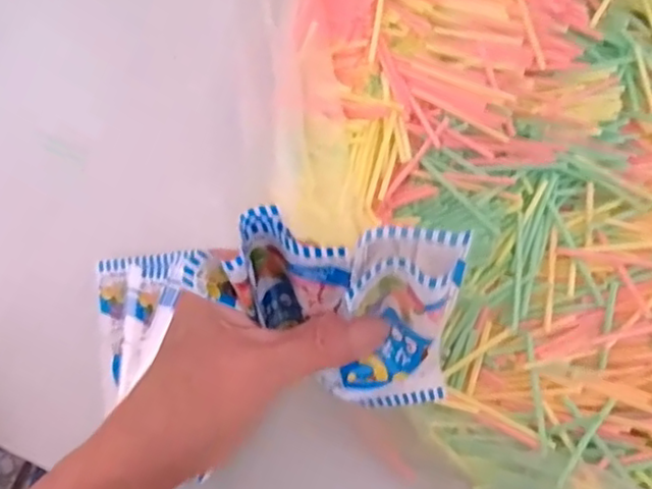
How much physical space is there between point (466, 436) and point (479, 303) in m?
0.073

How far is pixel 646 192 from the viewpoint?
0.399 m

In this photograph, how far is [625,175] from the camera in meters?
0.403

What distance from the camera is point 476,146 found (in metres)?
0.384

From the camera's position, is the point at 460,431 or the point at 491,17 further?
the point at 491,17

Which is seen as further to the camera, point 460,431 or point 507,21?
point 507,21

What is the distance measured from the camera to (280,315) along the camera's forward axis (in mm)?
299

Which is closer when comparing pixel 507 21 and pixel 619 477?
pixel 619 477

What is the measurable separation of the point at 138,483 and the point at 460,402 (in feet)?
0.571

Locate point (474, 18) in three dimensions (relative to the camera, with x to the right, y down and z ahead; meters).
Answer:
(0.091, -0.138, 0.409)

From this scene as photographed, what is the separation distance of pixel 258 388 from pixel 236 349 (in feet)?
0.061

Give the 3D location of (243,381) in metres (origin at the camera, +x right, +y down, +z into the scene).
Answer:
(-0.033, 0.055, 0.268)

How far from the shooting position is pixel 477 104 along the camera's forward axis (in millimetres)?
392

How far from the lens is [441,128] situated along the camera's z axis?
1.265ft

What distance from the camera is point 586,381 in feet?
1.246

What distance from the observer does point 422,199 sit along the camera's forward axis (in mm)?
383

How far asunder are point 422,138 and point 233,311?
6.94 inches

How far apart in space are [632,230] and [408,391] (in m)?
0.177

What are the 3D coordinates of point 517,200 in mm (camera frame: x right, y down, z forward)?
(109, -25, 379)

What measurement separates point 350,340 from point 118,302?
0.657 feet

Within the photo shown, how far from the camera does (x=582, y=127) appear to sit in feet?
1.294
